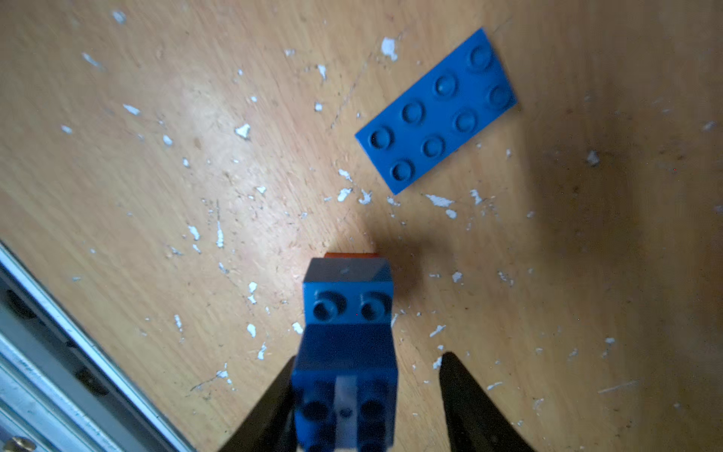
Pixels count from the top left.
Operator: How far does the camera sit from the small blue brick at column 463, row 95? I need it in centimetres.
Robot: 10.4 cm
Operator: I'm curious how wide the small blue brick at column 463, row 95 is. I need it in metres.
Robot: 0.031 m
